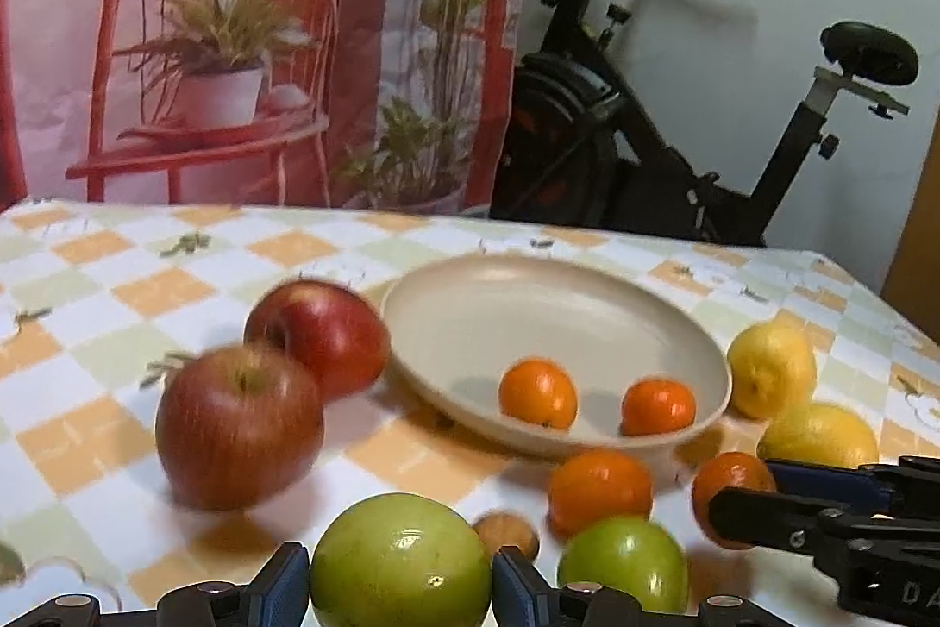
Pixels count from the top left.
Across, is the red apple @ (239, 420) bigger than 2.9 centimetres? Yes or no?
Yes
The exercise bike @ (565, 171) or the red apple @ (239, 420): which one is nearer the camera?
The red apple
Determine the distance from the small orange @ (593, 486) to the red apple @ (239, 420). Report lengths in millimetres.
Approximately 136 millimetres
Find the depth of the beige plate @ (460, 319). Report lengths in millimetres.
Approximately 381 millimetres
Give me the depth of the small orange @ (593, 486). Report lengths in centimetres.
Approximately 24.3 centimetres
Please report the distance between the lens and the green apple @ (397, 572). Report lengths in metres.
Approximately 0.139 metres
